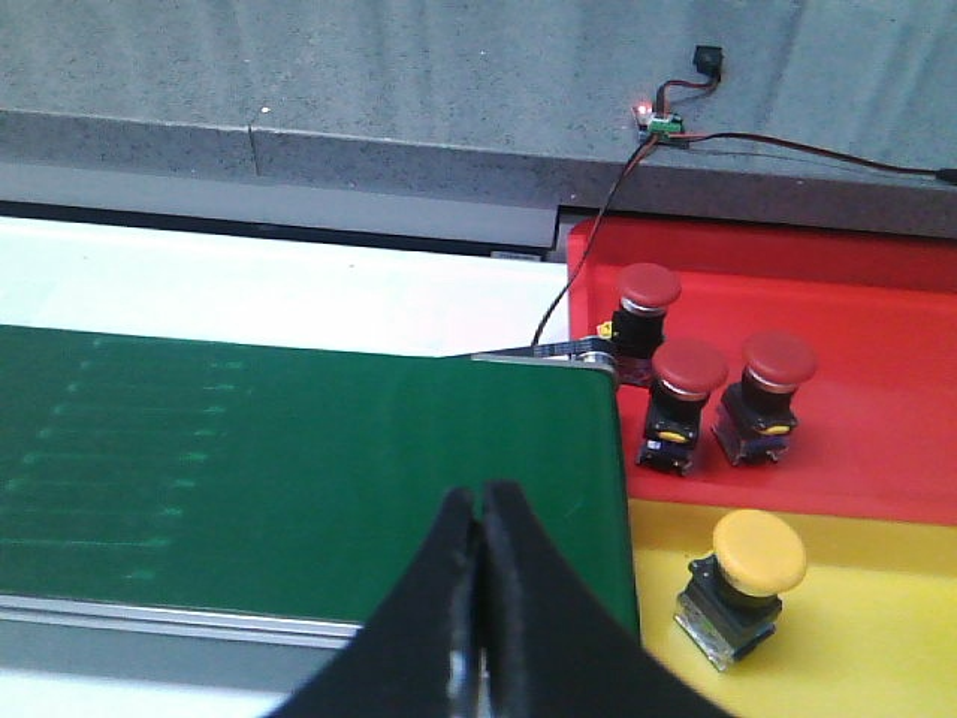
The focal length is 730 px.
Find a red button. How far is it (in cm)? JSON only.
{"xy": [690, 365], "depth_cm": 38.2}
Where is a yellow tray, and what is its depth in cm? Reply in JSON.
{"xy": [862, 646], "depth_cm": 35.3}
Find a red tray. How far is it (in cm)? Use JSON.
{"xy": [872, 298], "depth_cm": 55.0}
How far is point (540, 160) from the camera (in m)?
0.506
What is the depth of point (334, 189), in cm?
54.2
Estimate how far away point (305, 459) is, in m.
0.340
